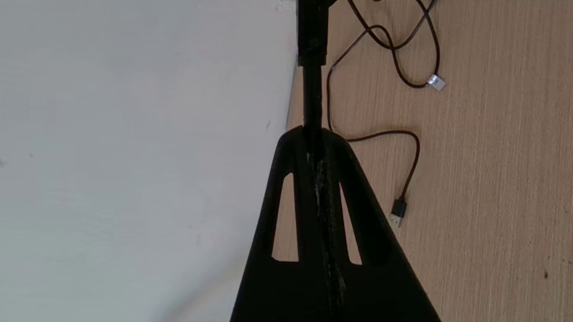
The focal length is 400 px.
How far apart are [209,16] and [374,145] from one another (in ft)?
0.829

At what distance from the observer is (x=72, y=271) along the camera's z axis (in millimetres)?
381

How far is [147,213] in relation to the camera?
1.424 feet

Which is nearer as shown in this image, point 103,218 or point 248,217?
point 103,218

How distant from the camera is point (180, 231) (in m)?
0.463

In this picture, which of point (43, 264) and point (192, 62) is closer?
point (43, 264)

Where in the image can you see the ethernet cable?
(434, 51)

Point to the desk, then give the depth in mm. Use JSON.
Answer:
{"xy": [530, 148], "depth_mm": 361}

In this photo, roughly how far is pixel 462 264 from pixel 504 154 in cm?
11.0

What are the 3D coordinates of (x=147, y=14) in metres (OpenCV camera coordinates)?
(-0.153, -0.160, 0.433)

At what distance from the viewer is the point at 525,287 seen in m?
0.345

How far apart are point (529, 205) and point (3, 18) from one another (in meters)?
0.486

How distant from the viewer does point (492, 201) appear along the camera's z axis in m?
0.375

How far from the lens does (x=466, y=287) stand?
0.377 metres

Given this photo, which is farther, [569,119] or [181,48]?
[181,48]

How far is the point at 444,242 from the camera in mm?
399

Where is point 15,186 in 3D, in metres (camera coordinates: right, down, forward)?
(-0.239, 0.022, 0.347)

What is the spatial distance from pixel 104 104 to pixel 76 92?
0.091 ft

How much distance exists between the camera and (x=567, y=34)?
0.357 meters

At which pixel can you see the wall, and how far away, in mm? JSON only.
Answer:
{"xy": [66, 148], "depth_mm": 376}
